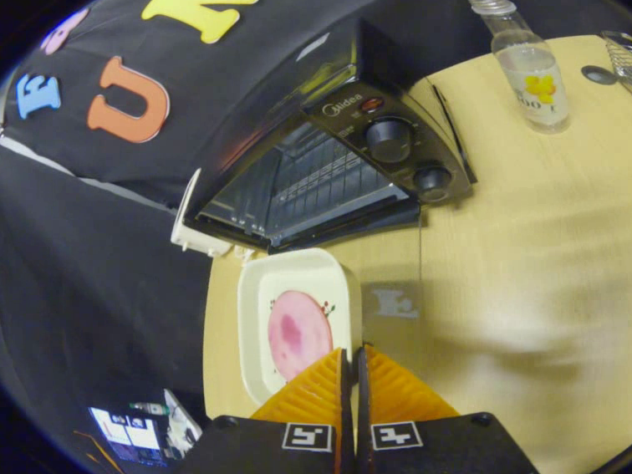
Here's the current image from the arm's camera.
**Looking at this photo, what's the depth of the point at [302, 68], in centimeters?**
Approximately 23 cm.

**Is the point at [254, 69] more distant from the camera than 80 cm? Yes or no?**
No.

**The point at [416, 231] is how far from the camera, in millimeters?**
Approximately 301 mm.

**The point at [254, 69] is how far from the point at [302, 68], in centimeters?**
Approximately 35 cm.

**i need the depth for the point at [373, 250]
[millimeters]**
Approximately 342 mm.

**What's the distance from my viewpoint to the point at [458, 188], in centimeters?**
Approximately 24 cm.

